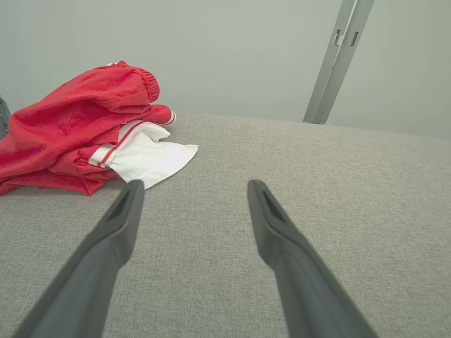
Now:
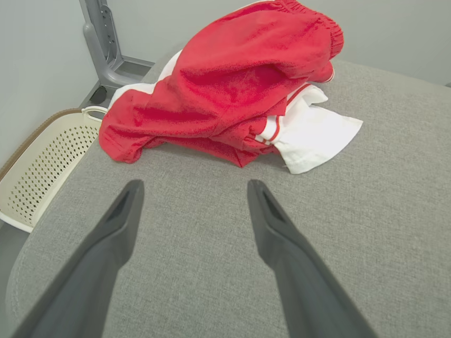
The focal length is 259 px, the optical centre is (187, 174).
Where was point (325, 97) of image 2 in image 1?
[166, 132]
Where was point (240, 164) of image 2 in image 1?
[88, 192]
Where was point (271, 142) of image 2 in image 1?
[104, 164]
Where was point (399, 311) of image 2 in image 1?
[233, 288]
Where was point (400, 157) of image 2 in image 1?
[231, 166]
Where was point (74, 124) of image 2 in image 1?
out of view
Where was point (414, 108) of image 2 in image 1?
[245, 134]
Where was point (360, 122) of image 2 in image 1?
[196, 146]
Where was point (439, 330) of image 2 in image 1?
[273, 296]
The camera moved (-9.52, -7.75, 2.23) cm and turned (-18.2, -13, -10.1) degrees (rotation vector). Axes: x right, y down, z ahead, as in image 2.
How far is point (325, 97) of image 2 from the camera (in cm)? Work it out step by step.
Match in image 1: (166, 132)
Lens distortion: small
Corrected for the turn = (166, 132) rotated by (18.2, 13, 10.1) degrees = (243, 41)
Disparity in x = 243 - 325 = -82 px
Pixels from centre = 243 - 187 = 56 px
Depth = (focal length * move right - pixels from centre * move ahead) / disparity = (259 * (-9.52) - 56 * 2.23) / (-82) = (-2465.68 - 124.88) / (-82) = -2590.56 / (-82) = 31.6 cm
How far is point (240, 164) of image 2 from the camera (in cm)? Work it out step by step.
Match in image 1: (88, 192)
Lens distortion: small
Corrected for the turn = (88, 192) rotated by (18.2, 13, 10.1) degrees = (154, 97)
Disparity in x = 154 - 240 = -86 px
Pixels from centre = 154 - 187 = -33 px
Depth = (focal length * move right - pixels from centre * move ahead) / disparity = (259 * (-9.52) - (-33) * 2.23) / (-86) = (-2465.68 - (-73.59)) / (-86) = -2392.09 / (-86) = 27.8 cm
